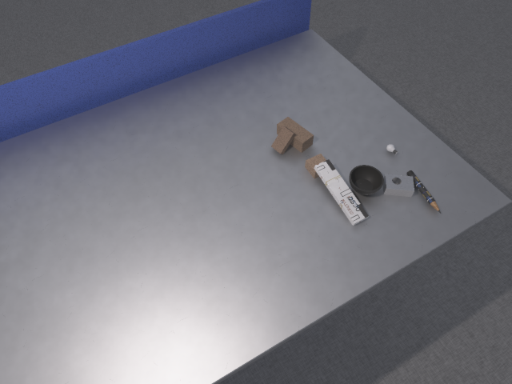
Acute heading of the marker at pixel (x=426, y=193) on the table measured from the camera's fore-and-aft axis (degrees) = 17
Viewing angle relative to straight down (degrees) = 35
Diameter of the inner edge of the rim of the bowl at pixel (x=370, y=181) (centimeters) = 8.3
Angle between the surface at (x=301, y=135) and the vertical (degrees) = 89
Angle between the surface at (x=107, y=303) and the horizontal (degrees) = 0
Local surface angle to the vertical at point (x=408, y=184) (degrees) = 90
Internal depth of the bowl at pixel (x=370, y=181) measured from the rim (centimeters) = 3.7
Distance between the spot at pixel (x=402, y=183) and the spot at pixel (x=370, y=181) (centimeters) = 8.6
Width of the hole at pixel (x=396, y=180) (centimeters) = 2.5
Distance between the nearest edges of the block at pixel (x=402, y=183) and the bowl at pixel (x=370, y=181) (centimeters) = 1.1
